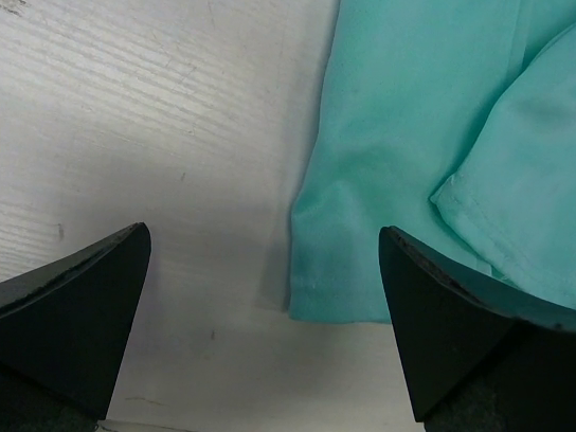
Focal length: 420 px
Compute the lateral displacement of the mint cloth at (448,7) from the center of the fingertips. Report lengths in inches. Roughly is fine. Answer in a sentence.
To line the gripper up with the mint cloth at (448,7), it needs to move 3 in to the right.

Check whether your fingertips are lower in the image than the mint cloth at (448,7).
Yes.

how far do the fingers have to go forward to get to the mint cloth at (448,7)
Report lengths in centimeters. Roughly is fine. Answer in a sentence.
The approach-axis offset between the TCP and the mint cloth at (448,7) is 10 cm.

